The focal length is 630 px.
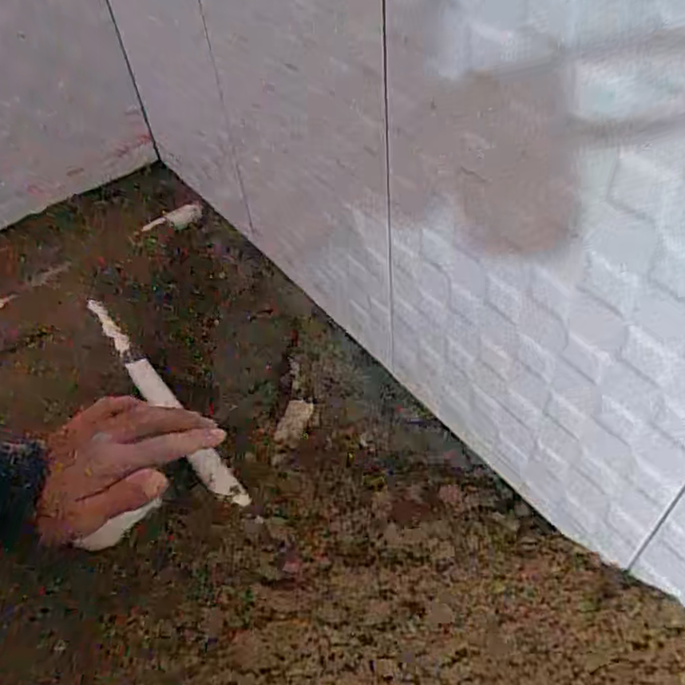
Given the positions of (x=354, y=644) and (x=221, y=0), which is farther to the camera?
(x=221, y=0)

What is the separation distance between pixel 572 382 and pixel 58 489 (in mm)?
376

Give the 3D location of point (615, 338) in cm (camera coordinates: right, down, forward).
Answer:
(14.5, -0.2, 33.4)

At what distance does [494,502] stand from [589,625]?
130 mm

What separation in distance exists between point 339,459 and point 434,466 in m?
0.097

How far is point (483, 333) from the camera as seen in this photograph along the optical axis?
1.425ft

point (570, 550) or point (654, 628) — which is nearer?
point (654, 628)

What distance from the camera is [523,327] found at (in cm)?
39.2

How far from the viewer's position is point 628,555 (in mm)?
422

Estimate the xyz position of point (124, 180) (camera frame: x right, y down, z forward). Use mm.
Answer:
(-310, -231, 894)

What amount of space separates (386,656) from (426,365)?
22.3 cm

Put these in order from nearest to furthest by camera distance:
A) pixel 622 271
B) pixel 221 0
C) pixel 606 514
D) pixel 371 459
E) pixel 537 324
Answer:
pixel 622 271
pixel 537 324
pixel 606 514
pixel 221 0
pixel 371 459

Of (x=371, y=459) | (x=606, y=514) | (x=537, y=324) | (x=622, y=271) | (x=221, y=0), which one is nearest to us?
(x=622, y=271)

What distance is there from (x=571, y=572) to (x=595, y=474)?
0.274 feet

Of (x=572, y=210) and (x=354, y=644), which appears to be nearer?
(x=572, y=210)

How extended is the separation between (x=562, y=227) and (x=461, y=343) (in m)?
0.159

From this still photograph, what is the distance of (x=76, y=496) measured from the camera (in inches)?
18.65

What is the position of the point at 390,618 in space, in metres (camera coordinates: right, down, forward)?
(0.032, 0.185, 0.421)

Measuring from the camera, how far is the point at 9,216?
2.672 feet

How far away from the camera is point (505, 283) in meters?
0.381

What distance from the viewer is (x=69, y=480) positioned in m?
0.476

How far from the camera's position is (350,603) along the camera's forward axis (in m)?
0.430

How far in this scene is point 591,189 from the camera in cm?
29.5
